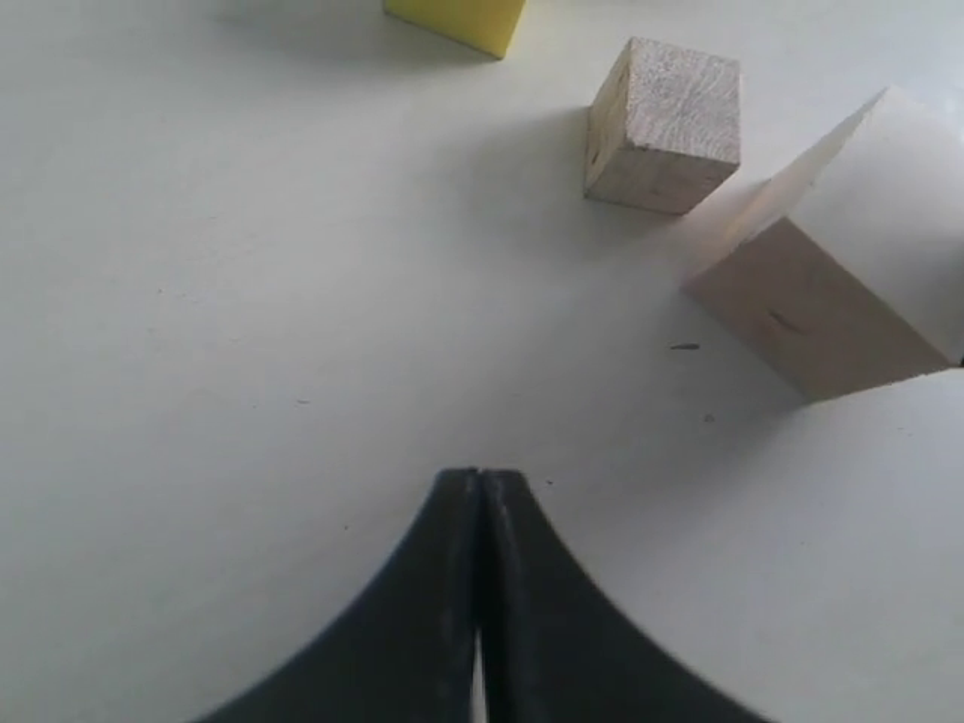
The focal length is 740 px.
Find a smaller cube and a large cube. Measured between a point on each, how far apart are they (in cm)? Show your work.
Smaller cube: at (666, 121), depth ≈ 29.3 cm
Large cube: at (845, 271), depth ≈ 25.6 cm
Difference across the image ≈ 8.1 cm
Depth difference = 29.3 - 25.6 = 3.7 cm
Total distance = √(difference across the image² + depth difference²) = √(8.1² + 3.7²) = 8.9 cm
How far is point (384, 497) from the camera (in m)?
0.287
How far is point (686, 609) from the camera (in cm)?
29.8
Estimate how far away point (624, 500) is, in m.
0.304
